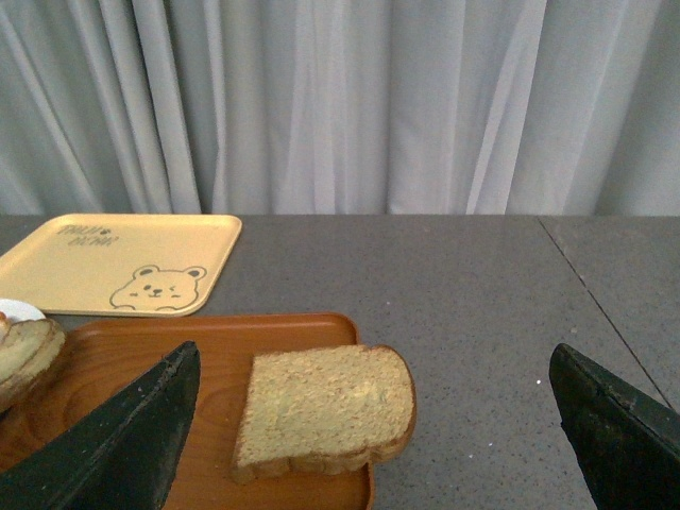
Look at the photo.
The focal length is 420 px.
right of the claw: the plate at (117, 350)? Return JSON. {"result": false}
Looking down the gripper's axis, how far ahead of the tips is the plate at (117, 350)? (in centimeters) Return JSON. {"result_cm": 25.3}
